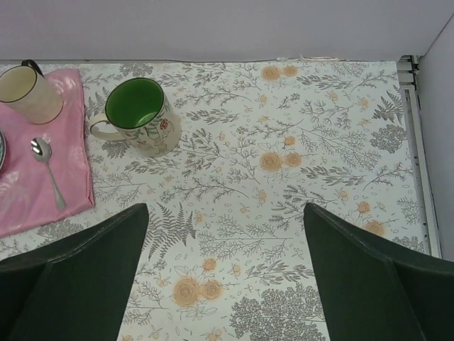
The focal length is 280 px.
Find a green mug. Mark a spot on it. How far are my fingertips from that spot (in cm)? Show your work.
Where the fingertips would meet: at (224, 209), depth ≈ 14.9 cm
Green mug: at (139, 111), depth ≈ 51.7 cm
Forward = object depth - fingertip depth = 51.7 - 14.9 = 36.8 cm
Right of the fingertips ≈ -16.2 cm
Down from the fingertips ≈ -13.4 cm
Total distance = √(forward² + right² + down²) = √(36.8² + (-16.2)² + (-13.4)²) = 42.4 cm
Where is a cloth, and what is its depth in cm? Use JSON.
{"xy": [27, 199], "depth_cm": 53.5}
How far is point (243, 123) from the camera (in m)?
0.547
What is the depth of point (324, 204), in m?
0.473
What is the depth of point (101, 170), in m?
0.544
